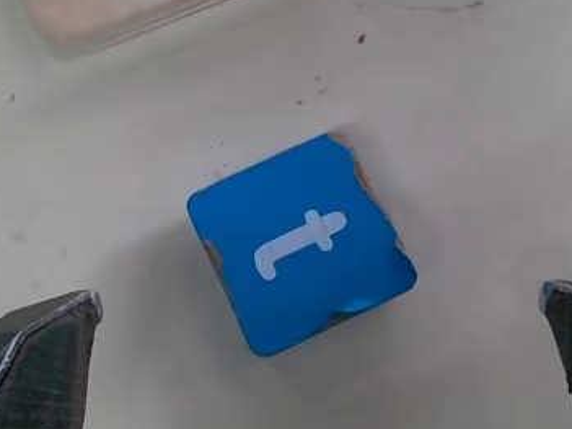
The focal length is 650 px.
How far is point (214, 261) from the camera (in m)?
0.105
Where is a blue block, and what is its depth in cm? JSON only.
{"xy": [299, 240], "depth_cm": 10.6}
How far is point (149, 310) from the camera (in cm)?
11.4
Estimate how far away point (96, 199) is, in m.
0.118
